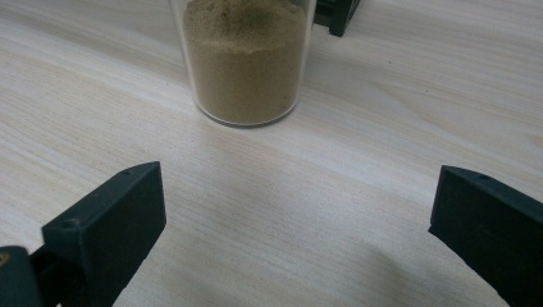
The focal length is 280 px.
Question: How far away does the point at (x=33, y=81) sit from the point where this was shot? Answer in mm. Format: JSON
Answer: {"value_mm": 155}

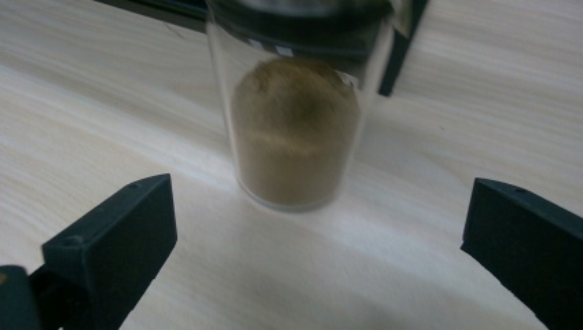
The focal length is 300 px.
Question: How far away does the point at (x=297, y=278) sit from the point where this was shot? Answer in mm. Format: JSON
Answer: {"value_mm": 124}

